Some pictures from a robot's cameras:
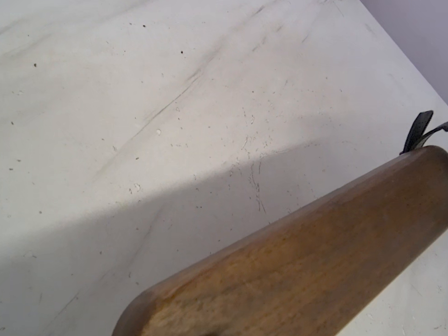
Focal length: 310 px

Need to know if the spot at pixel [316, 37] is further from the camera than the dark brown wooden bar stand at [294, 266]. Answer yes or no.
yes
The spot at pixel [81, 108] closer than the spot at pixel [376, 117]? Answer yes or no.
yes
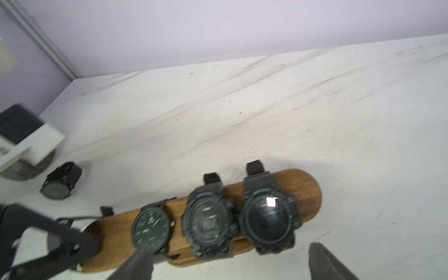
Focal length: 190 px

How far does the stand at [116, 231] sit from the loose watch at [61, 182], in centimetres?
Close to 23.6 centimeters.
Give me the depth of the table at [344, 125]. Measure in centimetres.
Its depth is about 31.1 centimeters.
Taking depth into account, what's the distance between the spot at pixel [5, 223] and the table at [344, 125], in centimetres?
Looks like 40.1 centimeters.
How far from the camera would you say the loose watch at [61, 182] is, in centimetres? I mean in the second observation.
I'd estimate 35.4 centimeters.
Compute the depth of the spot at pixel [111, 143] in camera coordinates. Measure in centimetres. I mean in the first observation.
22.0 centimeters or so.
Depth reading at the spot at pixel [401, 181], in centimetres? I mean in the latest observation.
Somewhere near 24.0 centimeters.
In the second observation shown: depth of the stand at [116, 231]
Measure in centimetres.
Approximately 20.3 centimeters.
